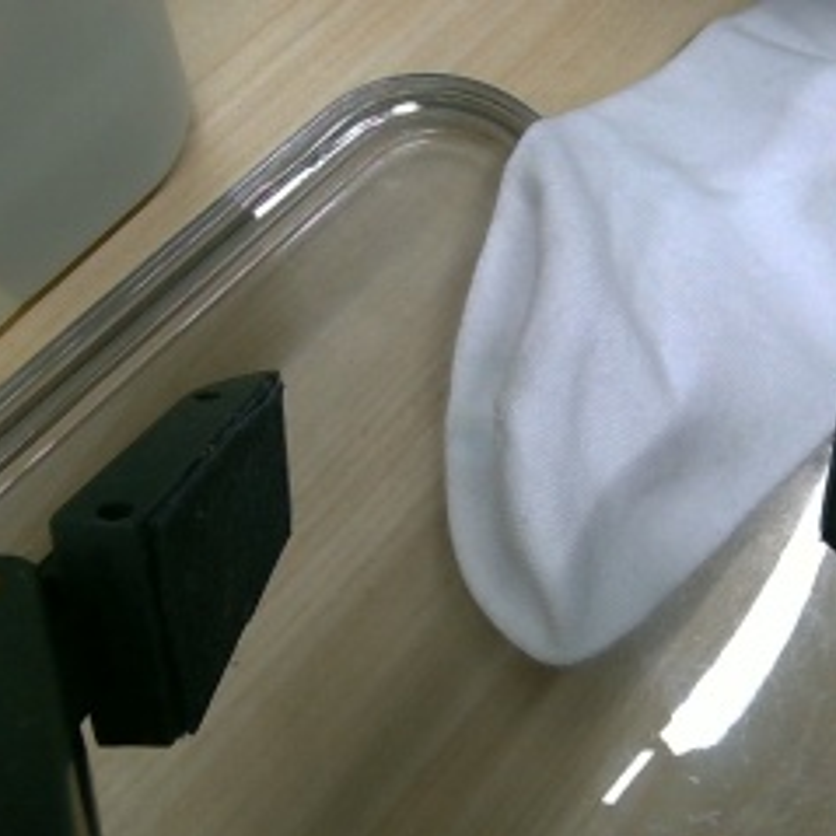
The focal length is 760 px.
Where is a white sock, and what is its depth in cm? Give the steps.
Position in the image: (750, 215)
Edge pixels: (546, 123), (820, 436)
Apparent size = √((820 - 546)² + (436 - 123)²) = 416 px
Physical size ≈ 7.9 cm
Distance = focal length × physical size / apparent size = 760 × 7.9 / 416 = 14.4 cm
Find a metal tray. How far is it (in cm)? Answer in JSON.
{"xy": [760, 725], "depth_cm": 13.7}
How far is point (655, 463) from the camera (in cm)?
12.5
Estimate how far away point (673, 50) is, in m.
0.17
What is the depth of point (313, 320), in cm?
14.5
